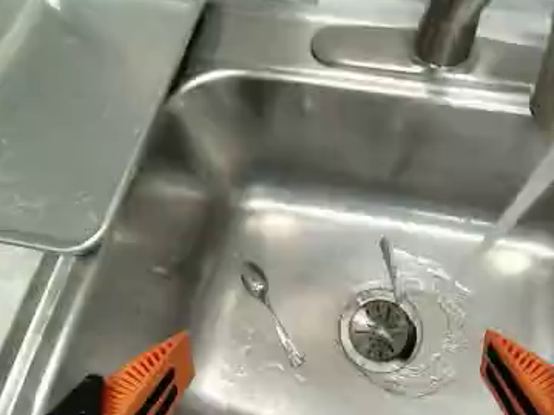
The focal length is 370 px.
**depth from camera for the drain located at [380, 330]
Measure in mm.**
It's 470 millimetres away.

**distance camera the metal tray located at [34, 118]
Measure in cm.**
Its depth is about 41 centimetres.

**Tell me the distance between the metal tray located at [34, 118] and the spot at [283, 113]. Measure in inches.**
The distance is about 10 inches.

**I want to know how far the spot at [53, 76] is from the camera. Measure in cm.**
I'd say 43 centimetres.

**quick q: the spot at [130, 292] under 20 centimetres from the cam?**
No.

